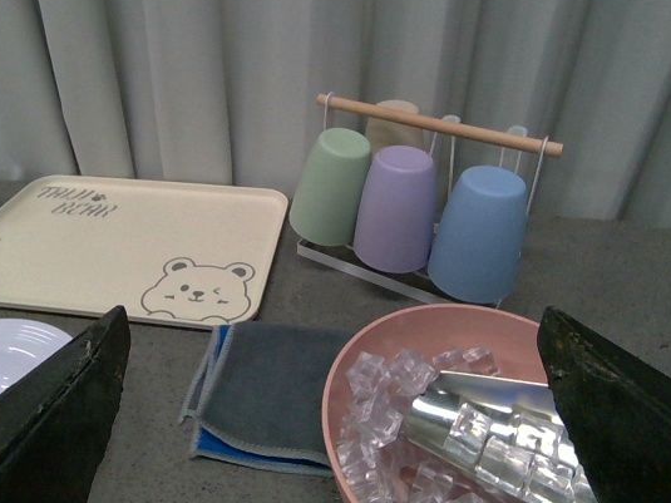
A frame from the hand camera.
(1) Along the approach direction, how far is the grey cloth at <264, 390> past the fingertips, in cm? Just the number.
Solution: 20.6
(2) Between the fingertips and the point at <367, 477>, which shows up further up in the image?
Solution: the fingertips
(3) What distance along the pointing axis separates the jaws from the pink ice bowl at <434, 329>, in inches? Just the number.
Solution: 8.1
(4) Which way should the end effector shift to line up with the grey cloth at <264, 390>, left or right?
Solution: left
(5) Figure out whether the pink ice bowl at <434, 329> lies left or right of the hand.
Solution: right
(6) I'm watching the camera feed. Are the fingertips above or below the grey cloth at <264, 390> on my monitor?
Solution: above
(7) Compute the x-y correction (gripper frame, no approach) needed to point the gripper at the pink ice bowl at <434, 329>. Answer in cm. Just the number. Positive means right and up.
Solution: 10.7, -19.9
